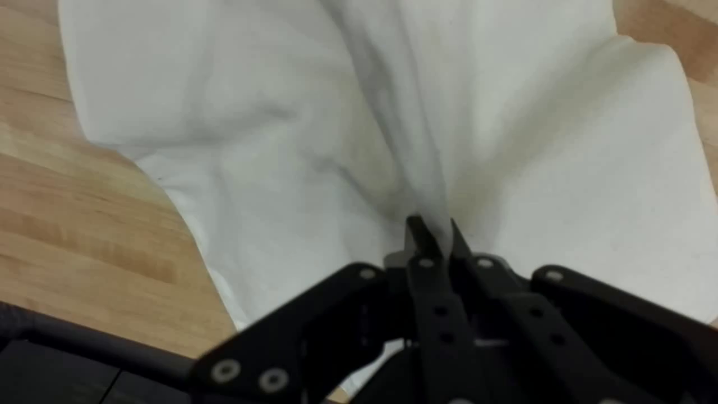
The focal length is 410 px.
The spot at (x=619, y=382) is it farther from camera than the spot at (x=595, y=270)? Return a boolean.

false

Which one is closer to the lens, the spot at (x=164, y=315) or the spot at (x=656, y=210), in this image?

the spot at (x=656, y=210)

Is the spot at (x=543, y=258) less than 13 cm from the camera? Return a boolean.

false

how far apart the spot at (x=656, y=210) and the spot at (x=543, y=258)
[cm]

5.7 cm

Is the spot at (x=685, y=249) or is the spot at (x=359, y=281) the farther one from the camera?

the spot at (x=685, y=249)

